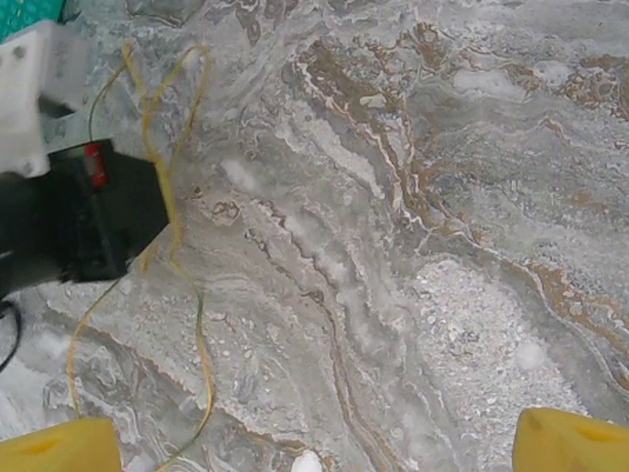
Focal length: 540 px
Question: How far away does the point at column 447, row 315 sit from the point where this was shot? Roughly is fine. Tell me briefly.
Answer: Looks like 262 mm.

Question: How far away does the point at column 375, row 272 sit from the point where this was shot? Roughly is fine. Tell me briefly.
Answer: Looks like 284 mm.

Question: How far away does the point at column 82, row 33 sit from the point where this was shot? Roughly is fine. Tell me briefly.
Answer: Looks like 461 mm.

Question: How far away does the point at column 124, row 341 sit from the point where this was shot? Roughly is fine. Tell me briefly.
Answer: Looks like 362 mm.

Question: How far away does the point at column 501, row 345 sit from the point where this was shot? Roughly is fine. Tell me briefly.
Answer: Looks like 247 mm.

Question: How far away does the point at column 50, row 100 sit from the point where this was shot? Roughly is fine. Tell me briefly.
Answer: Looks like 257 mm.

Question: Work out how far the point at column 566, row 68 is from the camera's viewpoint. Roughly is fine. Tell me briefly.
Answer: I'd estimate 258 mm.

